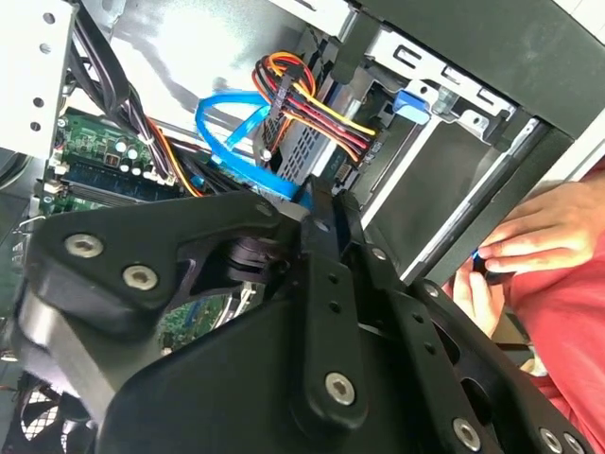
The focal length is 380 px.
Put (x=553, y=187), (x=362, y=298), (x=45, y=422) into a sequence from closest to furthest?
(x=362, y=298), (x=45, y=422), (x=553, y=187)

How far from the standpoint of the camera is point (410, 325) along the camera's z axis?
3.45 inches

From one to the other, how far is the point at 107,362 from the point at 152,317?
0.033 feet

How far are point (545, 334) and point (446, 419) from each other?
26.95 inches

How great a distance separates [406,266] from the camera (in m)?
0.234

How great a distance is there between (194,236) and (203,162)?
7.93 inches

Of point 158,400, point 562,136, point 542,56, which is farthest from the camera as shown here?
point 562,136

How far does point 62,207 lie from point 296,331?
319 mm

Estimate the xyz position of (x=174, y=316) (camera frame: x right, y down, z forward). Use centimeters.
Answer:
(-14.4, 10.4, 42.7)

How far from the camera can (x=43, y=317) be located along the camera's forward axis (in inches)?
2.59

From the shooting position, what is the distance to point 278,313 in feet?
0.270

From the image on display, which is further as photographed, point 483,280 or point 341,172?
point 483,280

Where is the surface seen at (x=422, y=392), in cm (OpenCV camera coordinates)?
(2.3, 3.2, 7.1)

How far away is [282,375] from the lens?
6.8cm

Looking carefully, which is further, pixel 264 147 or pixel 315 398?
pixel 264 147

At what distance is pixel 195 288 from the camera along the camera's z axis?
0.100 metres

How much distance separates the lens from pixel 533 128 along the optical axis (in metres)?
0.182

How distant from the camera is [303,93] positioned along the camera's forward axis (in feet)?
0.554

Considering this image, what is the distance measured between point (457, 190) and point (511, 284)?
1.897 ft

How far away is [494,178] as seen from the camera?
0.196 metres

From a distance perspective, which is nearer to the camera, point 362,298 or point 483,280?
point 362,298

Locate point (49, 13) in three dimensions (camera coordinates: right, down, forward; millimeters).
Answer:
(-83, -70, 122)

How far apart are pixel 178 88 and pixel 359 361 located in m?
0.287
